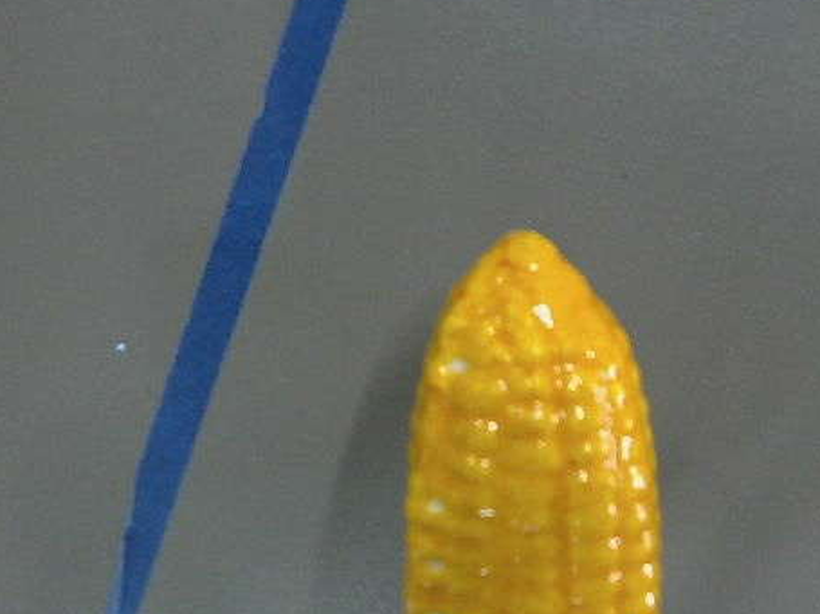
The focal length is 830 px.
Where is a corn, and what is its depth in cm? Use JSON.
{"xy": [534, 515], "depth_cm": 12.2}
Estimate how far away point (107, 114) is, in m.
0.173
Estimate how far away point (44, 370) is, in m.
0.182
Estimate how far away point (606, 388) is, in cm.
12.9
